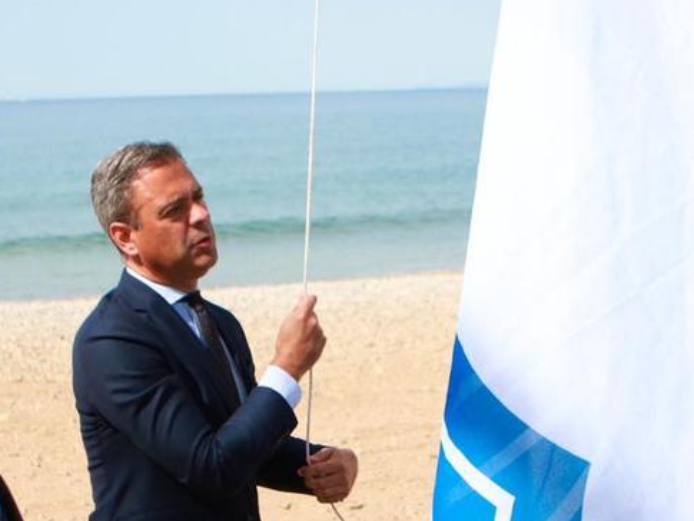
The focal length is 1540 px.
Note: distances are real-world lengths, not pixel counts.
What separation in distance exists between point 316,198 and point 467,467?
4540cm

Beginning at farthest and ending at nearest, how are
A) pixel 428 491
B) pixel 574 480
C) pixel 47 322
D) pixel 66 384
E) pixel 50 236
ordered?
pixel 50 236 → pixel 47 322 → pixel 66 384 → pixel 428 491 → pixel 574 480

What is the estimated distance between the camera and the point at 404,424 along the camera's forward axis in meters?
10.4

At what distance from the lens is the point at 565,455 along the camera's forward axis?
8.75ft

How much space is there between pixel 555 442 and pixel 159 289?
104 cm

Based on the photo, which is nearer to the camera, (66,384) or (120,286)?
(120,286)

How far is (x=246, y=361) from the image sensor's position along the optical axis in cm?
359

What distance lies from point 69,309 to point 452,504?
755 inches

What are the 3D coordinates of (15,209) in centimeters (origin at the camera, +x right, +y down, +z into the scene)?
(-925, -141, 4301)

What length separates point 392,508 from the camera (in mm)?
8097

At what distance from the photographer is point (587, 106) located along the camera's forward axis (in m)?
2.70

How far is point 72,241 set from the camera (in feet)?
119

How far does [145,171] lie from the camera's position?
3.38 m

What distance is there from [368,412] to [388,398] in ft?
1.94

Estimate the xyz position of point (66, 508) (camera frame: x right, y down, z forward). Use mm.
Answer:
(-1536, 1361, 8452)

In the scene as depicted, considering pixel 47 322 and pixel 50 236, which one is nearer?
pixel 47 322

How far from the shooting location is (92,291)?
93.7 ft

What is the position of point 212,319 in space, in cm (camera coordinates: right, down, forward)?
(-30, 13, 343)

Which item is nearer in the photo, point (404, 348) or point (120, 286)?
point (120, 286)

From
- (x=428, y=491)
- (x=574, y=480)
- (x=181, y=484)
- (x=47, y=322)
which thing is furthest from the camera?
(x=47, y=322)

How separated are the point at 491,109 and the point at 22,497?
21.1 ft

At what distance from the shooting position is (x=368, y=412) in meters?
10.9

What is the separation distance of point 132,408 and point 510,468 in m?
0.87
